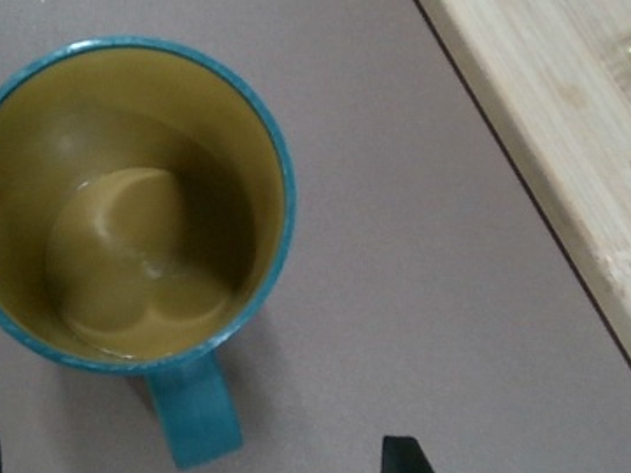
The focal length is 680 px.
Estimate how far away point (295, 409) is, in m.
0.246
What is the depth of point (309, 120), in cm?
27.3
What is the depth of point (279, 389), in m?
0.247
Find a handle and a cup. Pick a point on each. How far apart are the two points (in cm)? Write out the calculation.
Handle: pixel (198, 419), depth ≈ 16.9 cm
Cup: pixel (125, 174), depth ≈ 25.9 cm
Gap in the image plane ≈ 7.5 cm
Depth gap = 25.9 − 16.9 = 9.0 cm
Distance = √(gap in the image plane² + depth gap²) = √(7.5² + 9.0²) = 11.7 cm
